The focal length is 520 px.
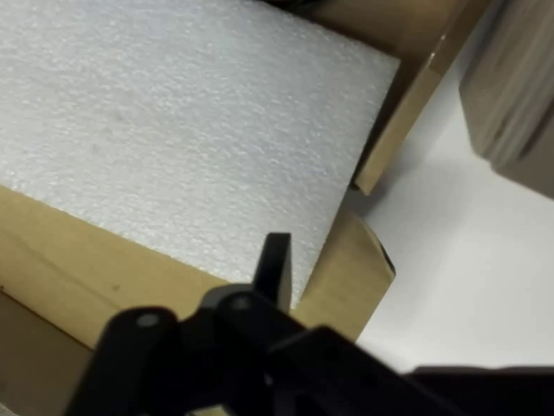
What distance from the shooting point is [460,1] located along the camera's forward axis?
0.228m

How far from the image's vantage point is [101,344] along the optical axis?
0.105 meters

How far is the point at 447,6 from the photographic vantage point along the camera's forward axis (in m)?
0.232

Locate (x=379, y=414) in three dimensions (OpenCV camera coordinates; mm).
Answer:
(15, 30, 76)

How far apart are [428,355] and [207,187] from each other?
0.167 m

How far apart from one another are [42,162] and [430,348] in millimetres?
220

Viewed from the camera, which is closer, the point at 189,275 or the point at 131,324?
the point at 131,324

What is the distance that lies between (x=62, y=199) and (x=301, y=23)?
124mm

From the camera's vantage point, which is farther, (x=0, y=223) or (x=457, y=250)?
(x=457, y=250)

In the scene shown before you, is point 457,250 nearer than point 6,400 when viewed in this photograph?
No

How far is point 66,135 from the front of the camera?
22.6 centimetres

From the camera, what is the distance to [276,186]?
21.8 cm

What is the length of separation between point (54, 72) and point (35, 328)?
0.357ft

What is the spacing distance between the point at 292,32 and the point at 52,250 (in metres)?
0.141

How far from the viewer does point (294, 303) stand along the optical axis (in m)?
0.220

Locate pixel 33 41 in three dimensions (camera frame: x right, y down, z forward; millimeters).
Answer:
(-101, -70, 227)

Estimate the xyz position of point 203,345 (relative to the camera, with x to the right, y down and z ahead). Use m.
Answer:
(-0.015, 0.029, 0.114)

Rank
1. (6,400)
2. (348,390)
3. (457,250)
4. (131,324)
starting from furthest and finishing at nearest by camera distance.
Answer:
(457,250) → (6,400) → (131,324) → (348,390)

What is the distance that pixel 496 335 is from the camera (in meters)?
0.280

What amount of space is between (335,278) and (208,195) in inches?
2.54

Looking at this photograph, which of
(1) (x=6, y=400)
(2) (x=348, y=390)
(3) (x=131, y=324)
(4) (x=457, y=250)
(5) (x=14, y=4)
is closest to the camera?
(2) (x=348, y=390)

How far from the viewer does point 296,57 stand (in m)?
0.216

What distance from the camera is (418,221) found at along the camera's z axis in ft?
0.890
